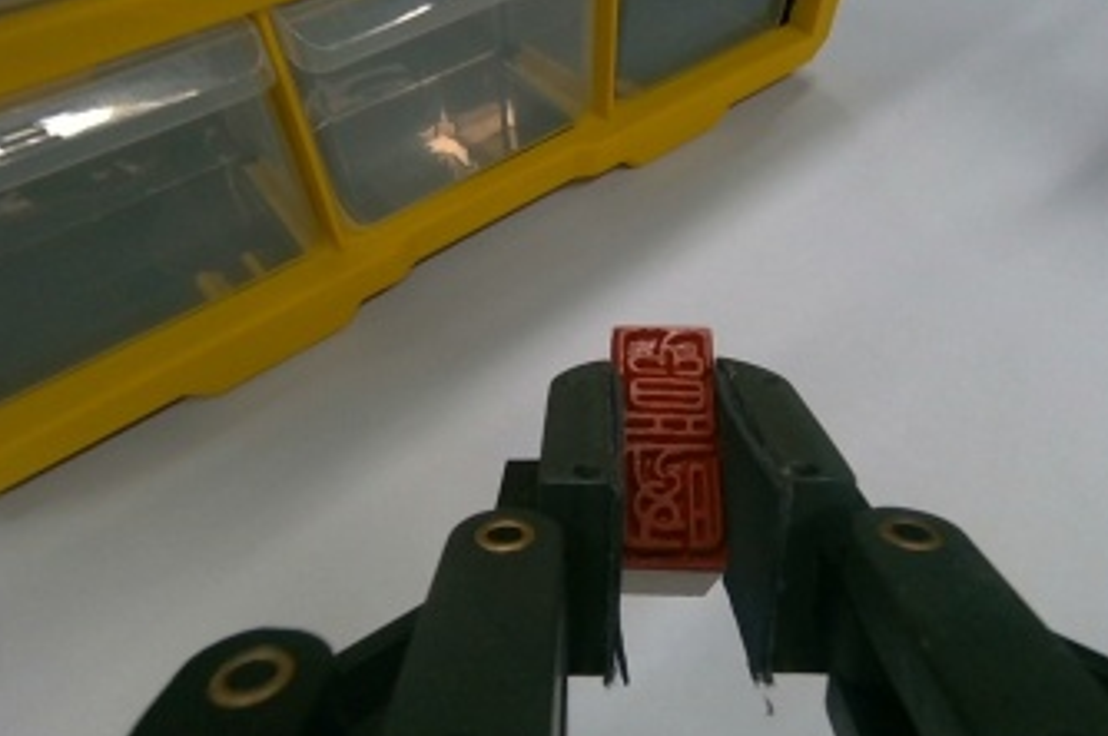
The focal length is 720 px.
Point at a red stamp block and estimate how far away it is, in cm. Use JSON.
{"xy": [661, 356], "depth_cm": 9.2}
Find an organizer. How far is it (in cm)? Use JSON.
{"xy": [190, 157], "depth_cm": 19.6}
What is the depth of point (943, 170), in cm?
31.9
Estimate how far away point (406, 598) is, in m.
0.20
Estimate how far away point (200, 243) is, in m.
0.21
